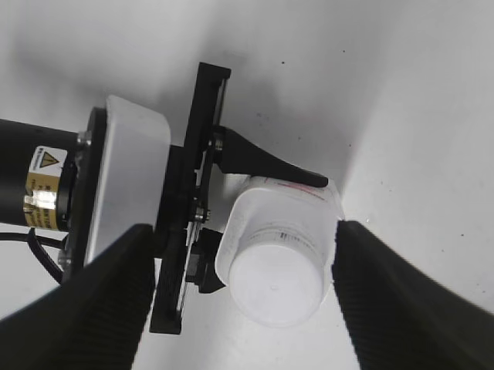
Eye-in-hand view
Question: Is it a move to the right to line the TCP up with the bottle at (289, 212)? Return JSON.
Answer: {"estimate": true}

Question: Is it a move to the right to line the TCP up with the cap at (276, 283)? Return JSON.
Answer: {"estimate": true}

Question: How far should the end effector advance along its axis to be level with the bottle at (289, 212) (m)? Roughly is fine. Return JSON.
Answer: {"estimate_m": 0.05}

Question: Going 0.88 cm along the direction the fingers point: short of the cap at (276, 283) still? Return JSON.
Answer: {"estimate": true}

